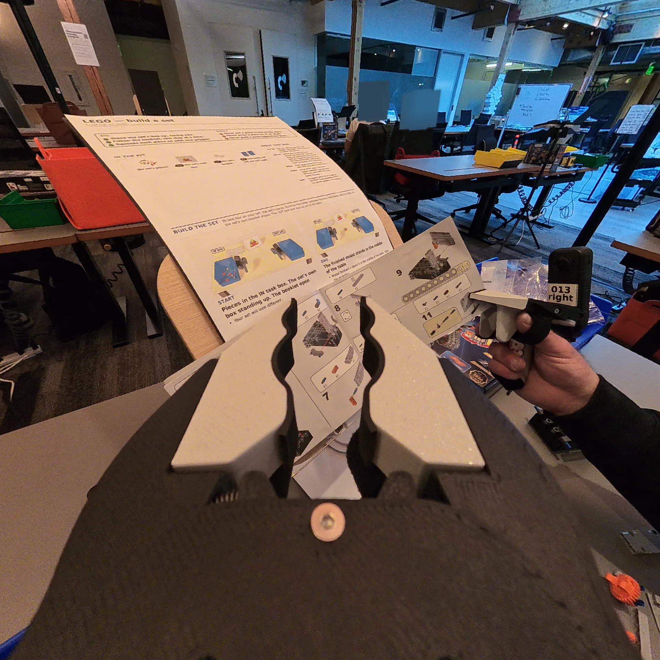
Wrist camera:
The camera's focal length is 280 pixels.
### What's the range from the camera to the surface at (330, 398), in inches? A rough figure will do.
11 in

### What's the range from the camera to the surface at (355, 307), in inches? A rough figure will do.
13 in

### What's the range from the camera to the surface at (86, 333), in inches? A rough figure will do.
67 in

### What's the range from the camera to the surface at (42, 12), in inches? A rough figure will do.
161 in

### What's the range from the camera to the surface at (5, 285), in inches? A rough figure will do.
47 in

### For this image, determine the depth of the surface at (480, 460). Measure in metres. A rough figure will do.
0.06 m

